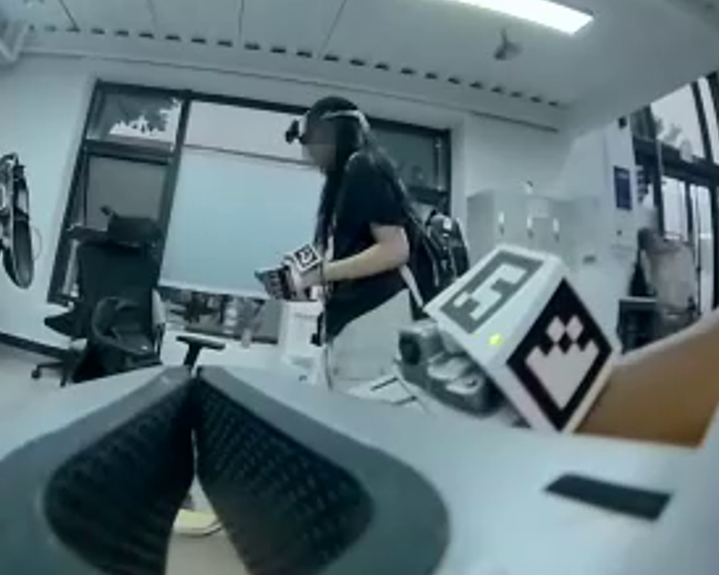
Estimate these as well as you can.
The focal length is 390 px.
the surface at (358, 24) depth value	2.70 m.
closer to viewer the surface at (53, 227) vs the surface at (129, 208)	The surface at (53, 227).
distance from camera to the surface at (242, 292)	3.42 m.
